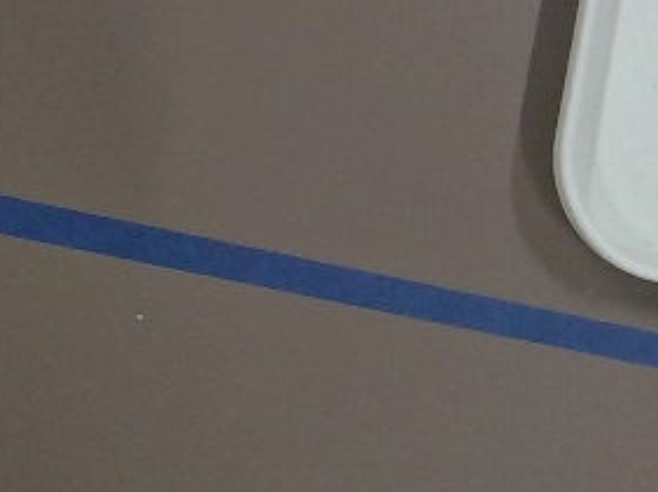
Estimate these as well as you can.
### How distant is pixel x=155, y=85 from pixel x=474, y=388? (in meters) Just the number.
0.121

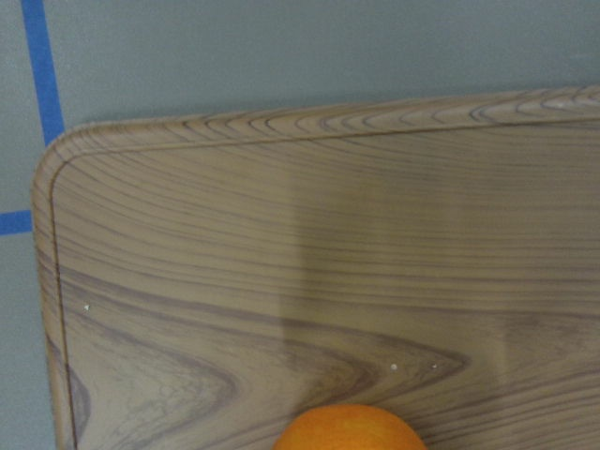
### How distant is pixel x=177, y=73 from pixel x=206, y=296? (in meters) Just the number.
0.097

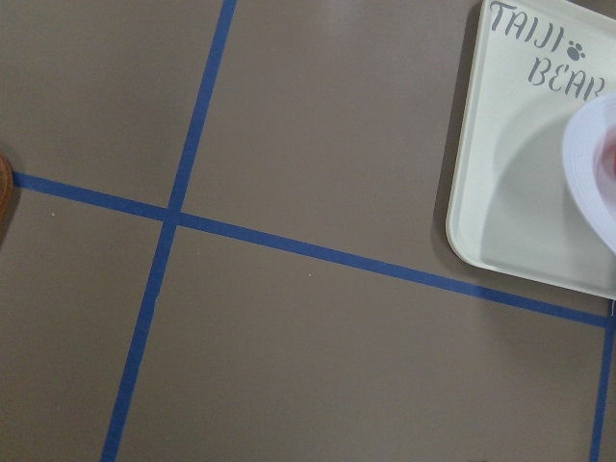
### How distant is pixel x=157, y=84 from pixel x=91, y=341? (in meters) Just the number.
0.195

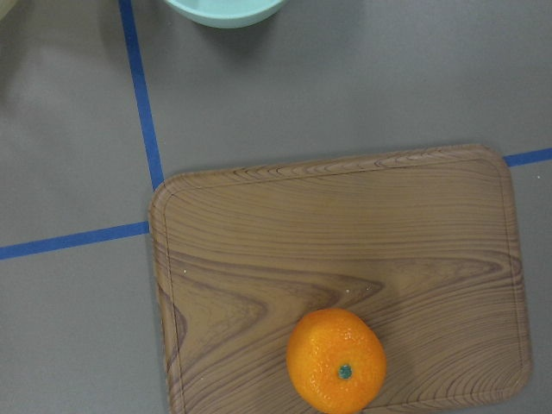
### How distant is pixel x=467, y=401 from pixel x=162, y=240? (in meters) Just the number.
0.286

